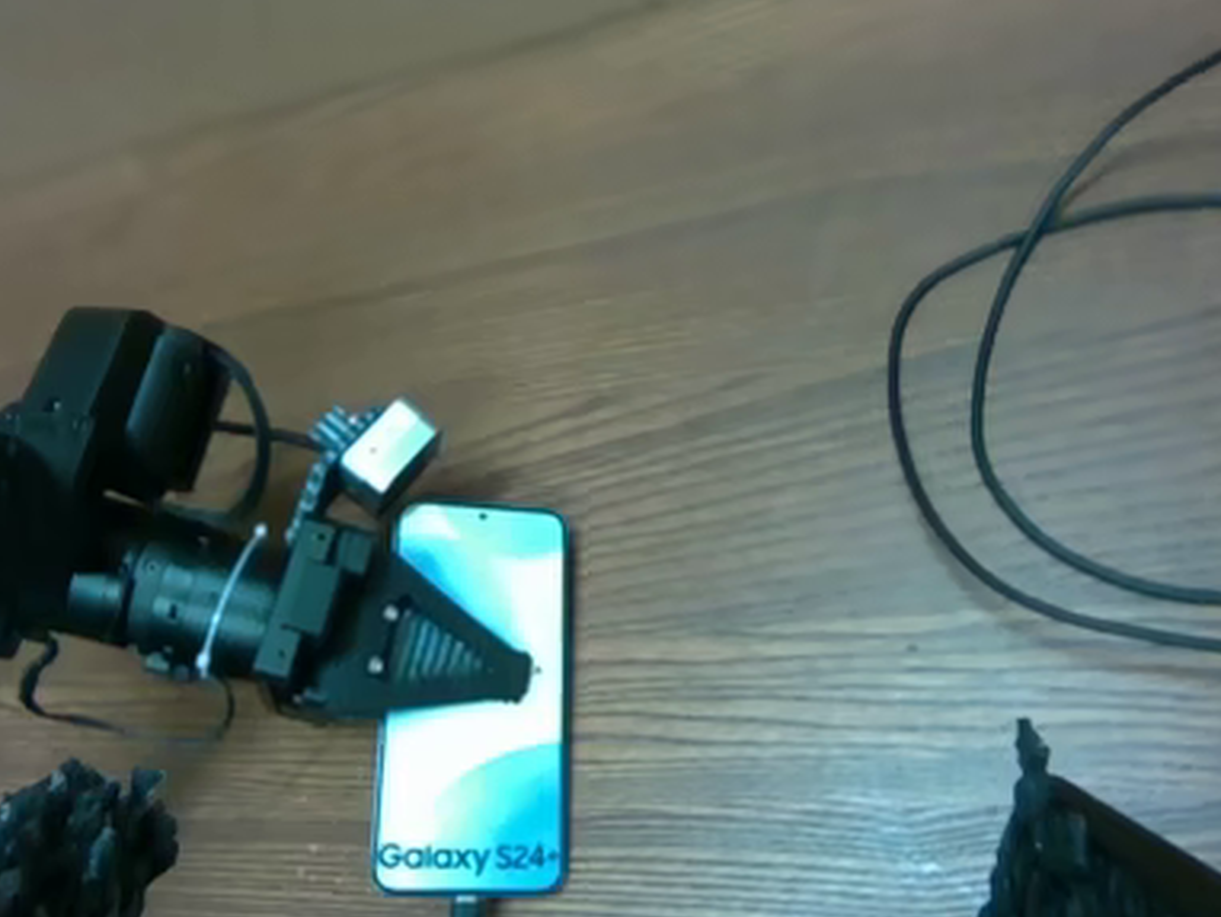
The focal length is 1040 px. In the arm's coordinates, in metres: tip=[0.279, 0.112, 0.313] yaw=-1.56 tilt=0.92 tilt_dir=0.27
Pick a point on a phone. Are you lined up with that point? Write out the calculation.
Phone: at (471, 765)
Spot straight below the gripper: (864, 912)
Gap right in the image ~ -0.149 m
Gap up in the image ~ 0.056 m
Image right, in the arm's axes = (cos(yaw), sin(yaw)) = (cos(-1.56), sin(-1.56)) = (0.011, -1.000)
Image up, in the arm's axes = (-sin(yaw), cos(yaw)) = (1.000, 0.011)
Move = gap right * image right + gap up * image up = -0.149 * (0.011, -1.000) + 0.056 * (1.000, 0.011) = (0.054, 0.150) m
Target = tip + move = (0.279, 0.112) + (0.054, 0.150) = (0.333, 0.262) m
Length of the move = sqrt(0.054**2 + 0.150**2) = 0.159 m
Lined up (within 0.02 m)? 0.159 >= 0.02, so no
